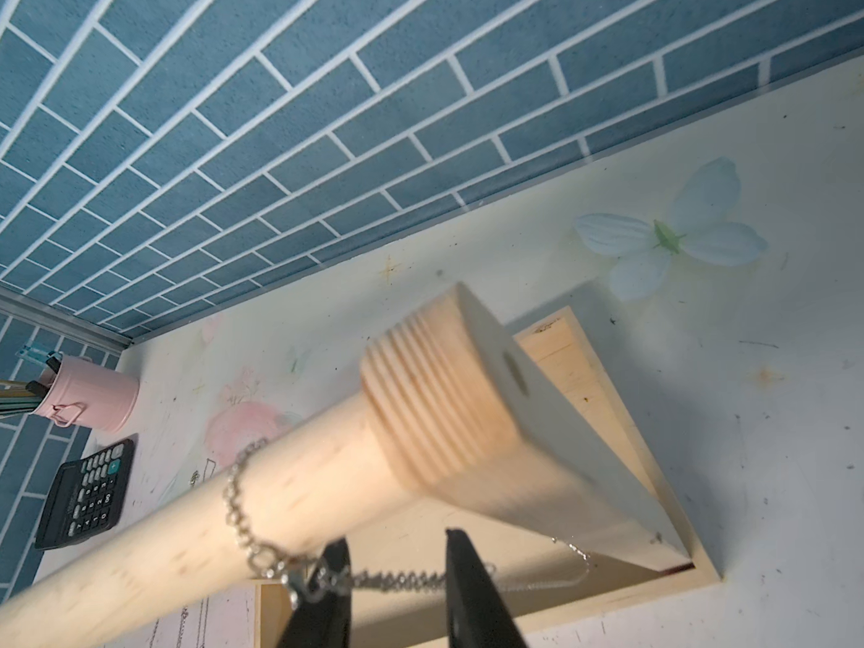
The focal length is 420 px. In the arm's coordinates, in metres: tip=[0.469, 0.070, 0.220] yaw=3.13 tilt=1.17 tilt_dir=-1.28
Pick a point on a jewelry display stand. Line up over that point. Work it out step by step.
Jewelry display stand: pixel (146, 543)
Where the gripper would land: (388, 548)
Gap right in the image ~ -0.023 m
Gap up in the image ~ -0.002 m
Image right, in the arm's axes = (cos(yaw), sin(yaw)) = (cos(3.13), sin(3.13)) = (-1.000, 0.012)
Image up, in the arm's axes = (-sin(yaw), cos(yaw)) = (-0.012, -1.000)
Move = gap right * image right + gap up * image up = -0.023 * (-1.000, 0.012) + (-0.002) * (-0.012, -1.000) = (0.023, 0.002) m
Target = tip + move = (0.469, 0.070) + (0.023, 0.002) = (0.492, 0.072) m
Length of the move = sqrt(0.023**2 + 0.002**2) = 0.023 m
Lined up before the move (within 0.02 m)? 0.023 >= 0.02, so no
